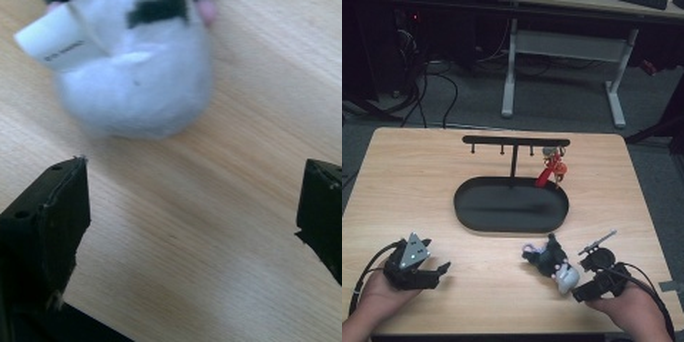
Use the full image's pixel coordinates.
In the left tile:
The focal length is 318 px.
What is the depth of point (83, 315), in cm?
15.2
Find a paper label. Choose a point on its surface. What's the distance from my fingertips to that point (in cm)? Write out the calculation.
Where the fingertips would meet: at (193, 185), depth: about 11.2 cm
Paper label: at (61, 40), depth: about 7.8 cm
Ahead = object depth - fingertip depth = 7.8 - 11.2 = -3.4 cm
Right of the fingertips: about -3.5 cm
Down from the fingertips: about -3.8 cm
Straight-line distance = sqrt(ahead^2 + right^2 + down^2) = sqrt((-3.4)^2 + (-3.5)^2 + (-3.8)^2) = 6.2 cm
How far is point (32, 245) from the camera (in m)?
0.07
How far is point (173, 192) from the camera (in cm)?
14.2
